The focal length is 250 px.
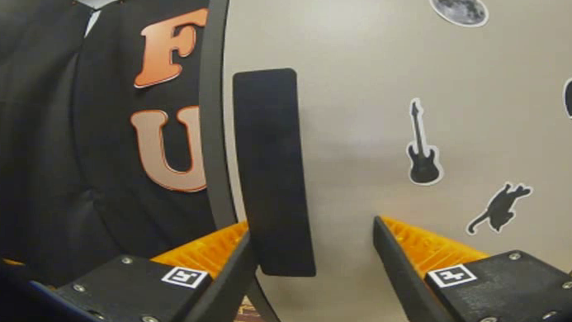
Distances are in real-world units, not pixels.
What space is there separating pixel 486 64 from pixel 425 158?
102 mm

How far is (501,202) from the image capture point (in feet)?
0.457

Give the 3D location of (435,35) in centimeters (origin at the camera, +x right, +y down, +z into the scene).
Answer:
(10.9, -10.3, 13.6)

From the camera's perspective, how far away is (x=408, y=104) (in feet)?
0.485

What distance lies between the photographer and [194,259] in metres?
0.105

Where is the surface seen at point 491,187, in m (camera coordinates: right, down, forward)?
(0.155, 0.030, 0.141)

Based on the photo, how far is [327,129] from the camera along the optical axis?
16.0cm

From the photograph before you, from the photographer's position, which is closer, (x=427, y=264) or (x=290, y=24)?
(x=427, y=264)

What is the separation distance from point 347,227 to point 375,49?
0.465 ft

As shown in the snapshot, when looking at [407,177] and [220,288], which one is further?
[407,177]

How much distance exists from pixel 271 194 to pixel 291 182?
0.044 feet

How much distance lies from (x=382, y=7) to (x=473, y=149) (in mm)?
140

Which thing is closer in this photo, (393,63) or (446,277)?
(446,277)

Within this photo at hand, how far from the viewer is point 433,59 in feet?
0.458

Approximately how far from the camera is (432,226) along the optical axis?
0.154 m

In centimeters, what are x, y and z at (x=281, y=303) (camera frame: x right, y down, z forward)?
(-1.0, 14.5, 18.4)

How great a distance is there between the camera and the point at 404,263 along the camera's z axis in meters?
0.097

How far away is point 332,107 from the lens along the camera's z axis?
0.158 metres

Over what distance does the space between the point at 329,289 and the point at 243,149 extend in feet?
0.482

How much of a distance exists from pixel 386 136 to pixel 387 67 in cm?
5.4

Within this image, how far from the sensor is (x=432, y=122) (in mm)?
146
